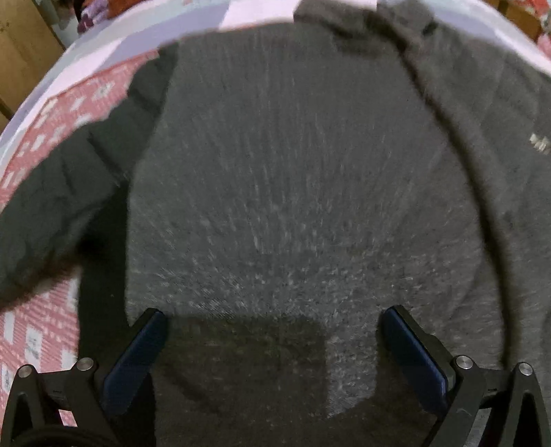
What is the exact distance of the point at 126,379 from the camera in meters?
0.056

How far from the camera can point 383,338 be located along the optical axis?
0.092 metres

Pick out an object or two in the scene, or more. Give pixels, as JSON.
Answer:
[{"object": "red-and-white checked bedspread", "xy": [37, 144]}, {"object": "large grey jacket", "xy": [293, 171]}]

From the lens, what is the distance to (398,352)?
0.077 metres

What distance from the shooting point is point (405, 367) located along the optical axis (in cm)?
6.8

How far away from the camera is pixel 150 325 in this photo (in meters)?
0.083

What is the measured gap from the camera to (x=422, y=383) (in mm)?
54

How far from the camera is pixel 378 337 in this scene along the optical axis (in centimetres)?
9.2

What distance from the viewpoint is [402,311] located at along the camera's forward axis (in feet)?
0.285
